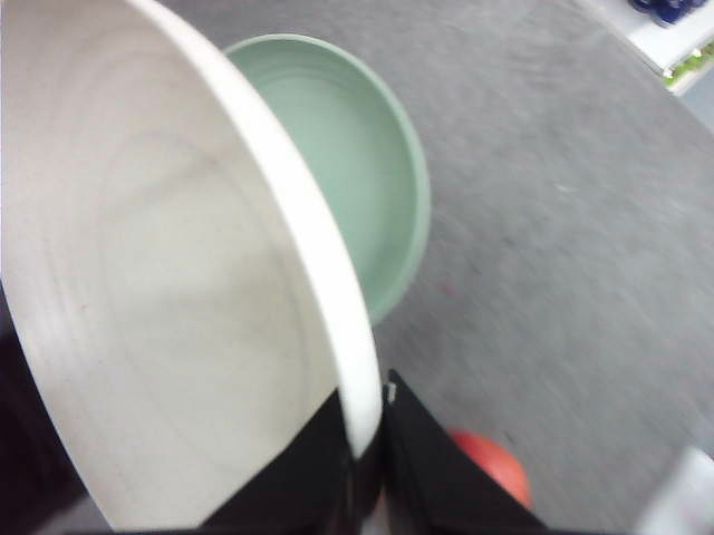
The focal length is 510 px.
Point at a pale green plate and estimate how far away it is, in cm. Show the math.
Pixel: (350, 128)
Edges: (289, 35), (415, 267)
Size in pixels = √((415 - 289)² + (267 - 35)²) = 264 px
Physical size ≈ 15.8 cm
Distance = focal length × physical size / size in pixels = 510 × 15.8 / 264 = 30.5 cm
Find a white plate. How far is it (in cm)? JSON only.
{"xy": [180, 281], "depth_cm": 16.5}
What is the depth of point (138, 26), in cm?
12.1
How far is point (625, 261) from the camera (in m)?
0.529
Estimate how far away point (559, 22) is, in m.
0.669
